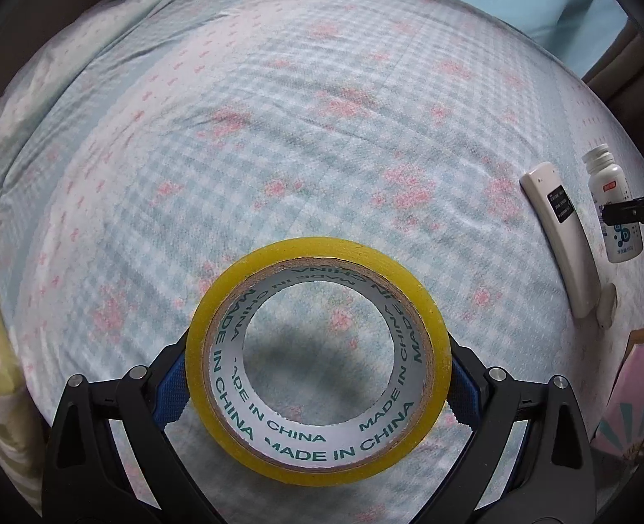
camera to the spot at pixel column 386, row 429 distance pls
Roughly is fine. 8 centimetres
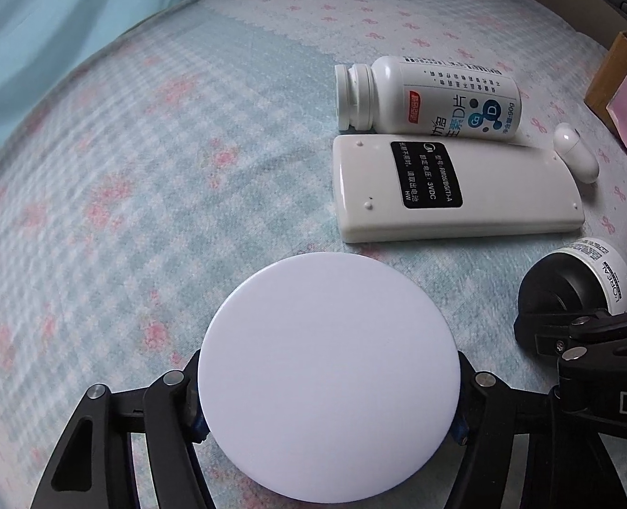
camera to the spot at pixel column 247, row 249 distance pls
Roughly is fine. 13 centimetres
